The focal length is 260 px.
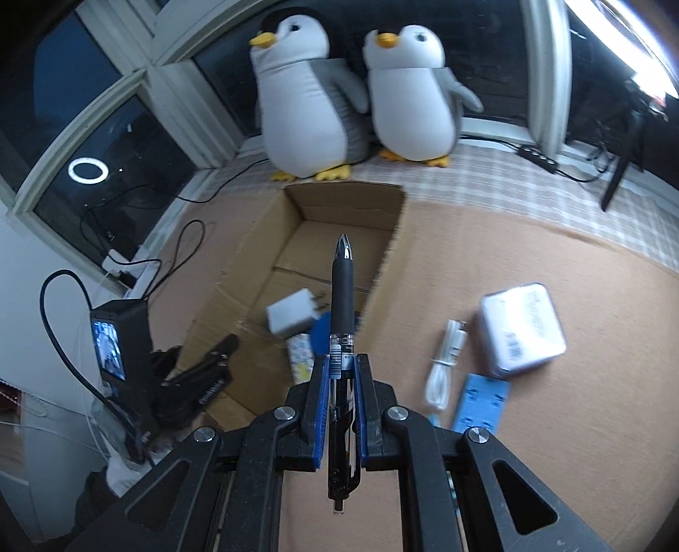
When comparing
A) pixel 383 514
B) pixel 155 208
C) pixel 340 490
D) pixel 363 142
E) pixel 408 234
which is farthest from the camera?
pixel 155 208

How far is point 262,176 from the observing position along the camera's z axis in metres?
0.472

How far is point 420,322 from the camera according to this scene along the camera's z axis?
236 mm

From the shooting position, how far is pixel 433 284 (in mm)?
249

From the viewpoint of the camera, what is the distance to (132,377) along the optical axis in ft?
0.444

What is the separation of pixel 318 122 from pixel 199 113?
1.266 feet

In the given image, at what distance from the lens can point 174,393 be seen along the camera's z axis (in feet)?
0.573

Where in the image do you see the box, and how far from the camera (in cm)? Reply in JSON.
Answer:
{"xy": [255, 255], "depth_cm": 30.1}

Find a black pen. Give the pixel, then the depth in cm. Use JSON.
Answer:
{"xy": [343, 297], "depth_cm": 13.1}

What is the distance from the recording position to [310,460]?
2.43 inches

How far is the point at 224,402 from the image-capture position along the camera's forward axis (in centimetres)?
25.3

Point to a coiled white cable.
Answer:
(446, 365)

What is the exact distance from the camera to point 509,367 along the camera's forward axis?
0.551ft

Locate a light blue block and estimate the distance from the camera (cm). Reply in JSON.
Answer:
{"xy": [480, 404], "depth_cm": 17.9}

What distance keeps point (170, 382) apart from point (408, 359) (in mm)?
215

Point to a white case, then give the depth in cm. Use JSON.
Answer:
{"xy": [522, 331], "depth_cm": 17.5}

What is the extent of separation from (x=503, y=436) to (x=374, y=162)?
396 mm

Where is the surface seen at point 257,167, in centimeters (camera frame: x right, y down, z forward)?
(-18.1, -28.0, 50.4)

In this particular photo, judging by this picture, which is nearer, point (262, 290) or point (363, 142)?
point (262, 290)

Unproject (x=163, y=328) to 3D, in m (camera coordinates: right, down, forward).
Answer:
(-0.300, 0.054, 0.368)

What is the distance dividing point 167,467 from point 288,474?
202 mm

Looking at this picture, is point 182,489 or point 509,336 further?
point 509,336
